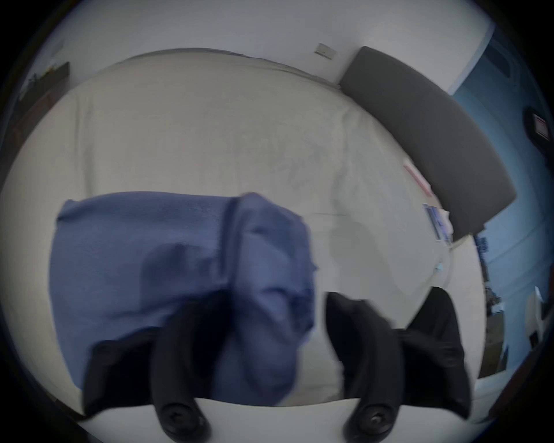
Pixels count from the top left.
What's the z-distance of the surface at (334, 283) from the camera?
It's 17.3 cm away.
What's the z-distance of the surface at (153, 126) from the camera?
It's 18.3 cm away.
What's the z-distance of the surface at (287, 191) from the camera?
It's 20.7 cm away.
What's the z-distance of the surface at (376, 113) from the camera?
It's 83.4 cm away.
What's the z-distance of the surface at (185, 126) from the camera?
It's 20.4 cm away.
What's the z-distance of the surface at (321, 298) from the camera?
It's 16.0 cm away.
